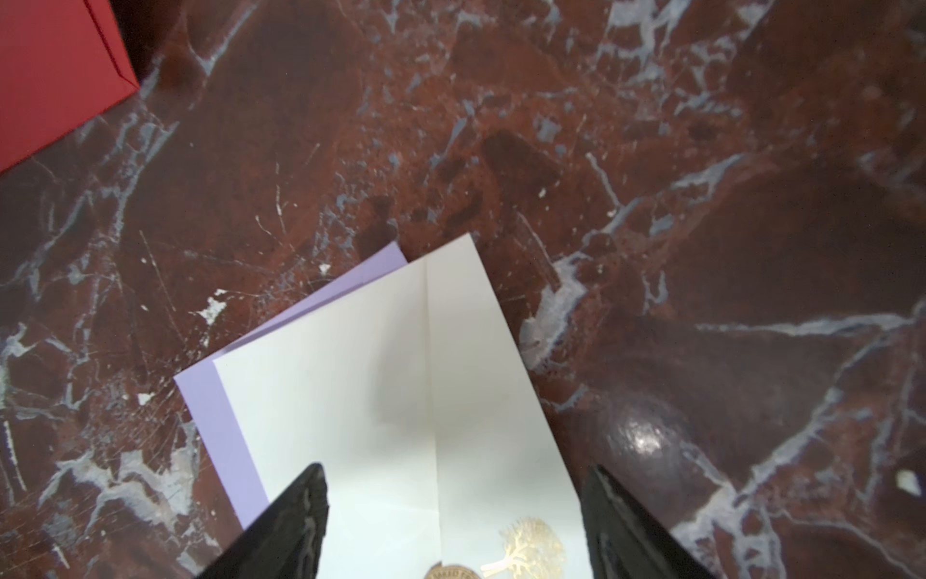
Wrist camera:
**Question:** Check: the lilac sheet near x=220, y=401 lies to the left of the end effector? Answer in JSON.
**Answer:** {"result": true}

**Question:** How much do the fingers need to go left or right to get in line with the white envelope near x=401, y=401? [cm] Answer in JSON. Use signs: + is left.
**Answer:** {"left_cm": 2}

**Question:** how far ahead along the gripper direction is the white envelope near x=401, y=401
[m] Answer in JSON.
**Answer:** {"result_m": 0.03}

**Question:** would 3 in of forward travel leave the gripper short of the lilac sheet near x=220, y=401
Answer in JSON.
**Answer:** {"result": false}

